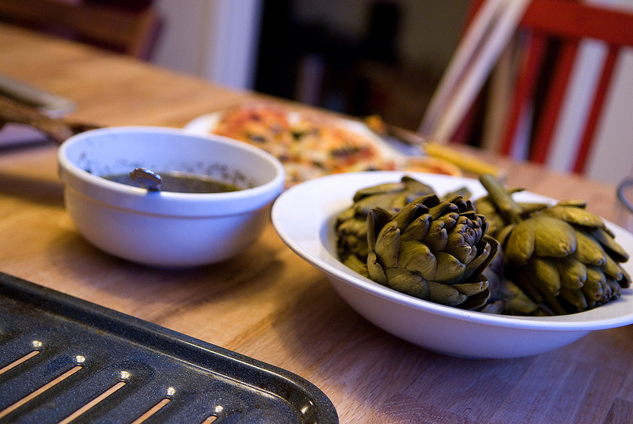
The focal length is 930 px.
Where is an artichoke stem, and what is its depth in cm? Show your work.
Location: (502, 198)
Opposite edges: (483, 174), (519, 221)
Span in the image = √((519 - 483)² + (221 - 174)²) = 59 px
Physical span ≈ 4.6 cm
Distance = focal length · physical span / span in the image = 930 · 4.6 / 59 = 72.5 cm
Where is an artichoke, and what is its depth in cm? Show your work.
Location: (432, 251)
Opposite edges: (367, 230), (484, 268)
Span in the image = √((484 - 367)² + (268 - 230)²) = 123 px
Physical span ≈ 8.1 cm
Distance = focal length · physical span / span in the image = 930 · 8.1 / 123 = 61.2 cm
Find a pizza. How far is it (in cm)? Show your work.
Location: (316, 143)
Opposite edges: (217, 122), (456, 172)
Span in the image = √((456 - 217)² + (172 - 122)²) = 244 px
Physical span ≈ 27.5 cm
Distance = focal length · physical span / span in the image = 930 · 27.5 / 244 = 104.8 cm
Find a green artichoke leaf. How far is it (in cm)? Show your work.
Location: (574, 215)
Opposite edges: (546, 209), (604, 223)
Span in the image = √((604 - 546)² + (223 - 209)²) = 60 px
Physical span ≈ 4.3 cm
Distance = focal length · physical span / span in the image = 930 · 4.3 / 60 = 66.7 cm
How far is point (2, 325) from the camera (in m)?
0.612
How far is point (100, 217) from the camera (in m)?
0.676
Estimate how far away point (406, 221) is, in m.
0.616
